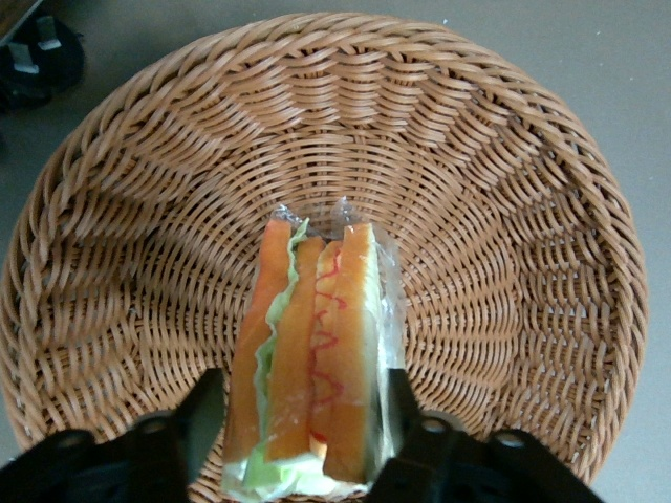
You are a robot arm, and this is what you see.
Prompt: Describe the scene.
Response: A round woven wicker basket sits on a plain grey surface, with hot-dog-style sandwiches in clear plastic wrap inside it. Two black gripper fingers reach in from the bottom edge, one on either side of the package. Part of a dark object is visible in the top left corner.

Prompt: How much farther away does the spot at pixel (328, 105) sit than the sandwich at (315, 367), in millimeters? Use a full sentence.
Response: Subtracting the depth of the sandwich at (315, 367) from that of the spot at pixel (328, 105) gives 67 mm.

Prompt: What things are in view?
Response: Wicker basket, wrapped hot-dog-style sandwiches, black gripper fingers, dark object in the corner

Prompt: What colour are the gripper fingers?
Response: Black

